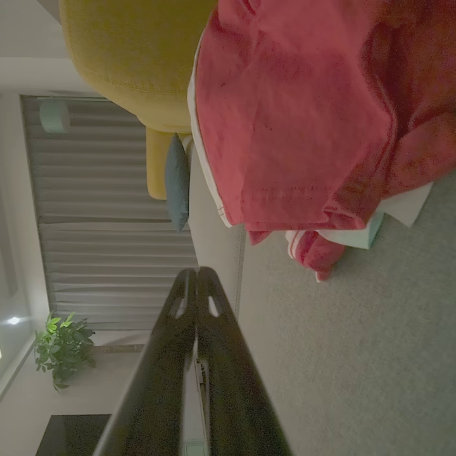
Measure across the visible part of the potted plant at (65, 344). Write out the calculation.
Physical size: about 73.1 cm
Edges: (36, 369), (87, 327)
Apparent size = sqrt((87 - 36)^2 + (369 - 327)^2) = 66 px
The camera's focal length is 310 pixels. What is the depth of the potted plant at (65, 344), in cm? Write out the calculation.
Depth = focal length * physical size / apparent size = 310 * 73.1 / 66 = 343.3 cm
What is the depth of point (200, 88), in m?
0.221
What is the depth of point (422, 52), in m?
0.112
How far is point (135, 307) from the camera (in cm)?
446.0
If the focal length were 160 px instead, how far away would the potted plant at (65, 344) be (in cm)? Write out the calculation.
Depth = focal length * physical size / apparent size = 160 * 73.1 / 66 = 177.2 cm
